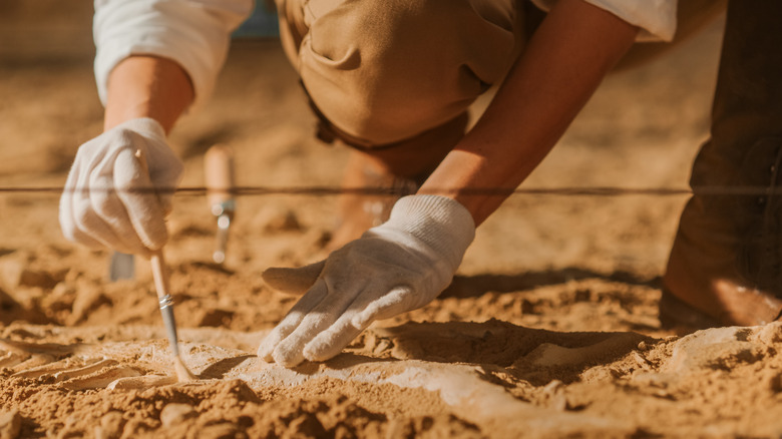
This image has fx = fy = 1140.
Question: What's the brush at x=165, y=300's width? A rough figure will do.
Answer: 0.01 m

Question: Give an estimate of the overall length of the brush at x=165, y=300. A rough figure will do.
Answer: 0.19 m

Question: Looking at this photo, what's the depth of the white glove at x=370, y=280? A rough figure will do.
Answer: 0.90 m

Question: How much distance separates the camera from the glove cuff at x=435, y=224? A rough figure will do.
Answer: 0.93 m

